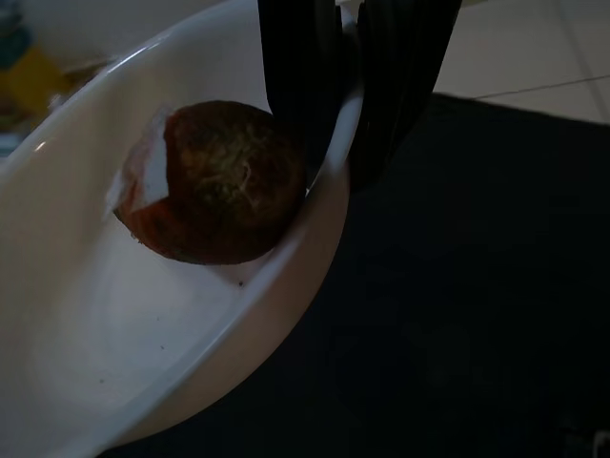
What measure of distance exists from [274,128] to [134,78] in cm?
11.4

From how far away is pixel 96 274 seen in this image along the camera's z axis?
156 millimetres

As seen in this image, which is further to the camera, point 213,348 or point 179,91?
point 179,91

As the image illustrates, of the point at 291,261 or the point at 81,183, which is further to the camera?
the point at 81,183

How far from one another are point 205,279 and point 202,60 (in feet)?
0.279

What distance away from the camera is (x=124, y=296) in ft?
0.478

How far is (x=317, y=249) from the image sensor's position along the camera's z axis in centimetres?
7.7

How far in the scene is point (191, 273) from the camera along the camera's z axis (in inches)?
5.32

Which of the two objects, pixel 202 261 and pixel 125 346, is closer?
pixel 202 261

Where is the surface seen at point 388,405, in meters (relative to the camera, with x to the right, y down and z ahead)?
(0.056, 0.114, 0.254)

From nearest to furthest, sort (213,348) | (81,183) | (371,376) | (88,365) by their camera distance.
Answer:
1. (213,348)
2. (88,365)
3. (81,183)
4. (371,376)

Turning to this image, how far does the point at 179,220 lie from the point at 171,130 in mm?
18

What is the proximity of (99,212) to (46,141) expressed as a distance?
3.5 centimetres

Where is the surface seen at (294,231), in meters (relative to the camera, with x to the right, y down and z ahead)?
(-0.002, 0.000, 0.071)

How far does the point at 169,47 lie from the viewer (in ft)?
0.495

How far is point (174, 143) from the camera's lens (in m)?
0.074

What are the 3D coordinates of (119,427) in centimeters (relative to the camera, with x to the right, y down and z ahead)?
(-3.1, 3.2, 6.3)

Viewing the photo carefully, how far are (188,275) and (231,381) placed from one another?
0.212 feet

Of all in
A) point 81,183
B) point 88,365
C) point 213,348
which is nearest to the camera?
point 213,348

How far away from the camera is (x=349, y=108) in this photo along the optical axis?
0.072 meters

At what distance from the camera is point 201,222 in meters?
0.073

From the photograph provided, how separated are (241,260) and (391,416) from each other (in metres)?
0.216

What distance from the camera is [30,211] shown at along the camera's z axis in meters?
0.157
